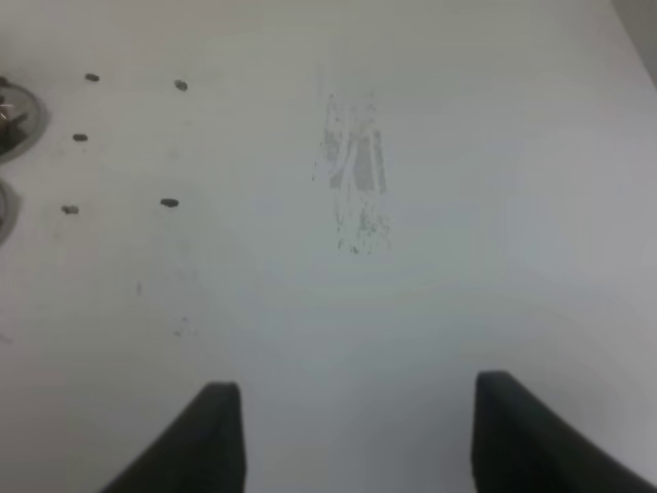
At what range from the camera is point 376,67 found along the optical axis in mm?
556

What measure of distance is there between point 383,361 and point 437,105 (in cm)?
24.5

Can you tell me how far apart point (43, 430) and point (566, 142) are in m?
0.43

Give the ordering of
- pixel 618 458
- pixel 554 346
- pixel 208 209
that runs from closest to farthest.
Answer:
pixel 618 458 → pixel 554 346 → pixel 208 209

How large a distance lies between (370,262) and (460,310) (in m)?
0.07

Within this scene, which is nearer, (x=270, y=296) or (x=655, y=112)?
(x=270, y=296)

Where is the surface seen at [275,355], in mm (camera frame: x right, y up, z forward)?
(-32, -66, 389)

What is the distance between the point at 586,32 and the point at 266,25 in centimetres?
30.2

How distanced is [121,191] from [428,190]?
0.23 m

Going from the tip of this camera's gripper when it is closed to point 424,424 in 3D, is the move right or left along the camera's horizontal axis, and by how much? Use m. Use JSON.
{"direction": "right", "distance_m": 0.053}

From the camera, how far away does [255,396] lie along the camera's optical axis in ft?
1.23

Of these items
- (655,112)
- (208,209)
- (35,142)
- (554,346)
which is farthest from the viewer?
(655,112)

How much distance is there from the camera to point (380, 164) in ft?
1.60

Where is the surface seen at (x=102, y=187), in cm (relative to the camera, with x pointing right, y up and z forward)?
(-16.8, 4.7, 46.8)

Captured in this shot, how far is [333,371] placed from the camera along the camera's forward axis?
0.38 m

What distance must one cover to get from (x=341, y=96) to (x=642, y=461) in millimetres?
351

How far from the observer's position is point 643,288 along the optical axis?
1.389 ft

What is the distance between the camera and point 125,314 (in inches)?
15.93

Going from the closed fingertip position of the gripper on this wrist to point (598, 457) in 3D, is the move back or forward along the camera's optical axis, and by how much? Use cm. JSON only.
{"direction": "back", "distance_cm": 3.4}

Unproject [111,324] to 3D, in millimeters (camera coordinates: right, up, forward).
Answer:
(-138, -47, 401)

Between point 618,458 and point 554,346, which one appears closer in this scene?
point 618,458

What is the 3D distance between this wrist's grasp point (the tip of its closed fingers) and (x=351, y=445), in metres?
0.25

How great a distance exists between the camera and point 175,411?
368 millimetres

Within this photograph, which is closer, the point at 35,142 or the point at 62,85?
the point at 35,142

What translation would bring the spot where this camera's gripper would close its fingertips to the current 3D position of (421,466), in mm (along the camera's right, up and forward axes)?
(49, -91, 232)

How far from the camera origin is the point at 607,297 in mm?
419

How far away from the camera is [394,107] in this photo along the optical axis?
0.53 m
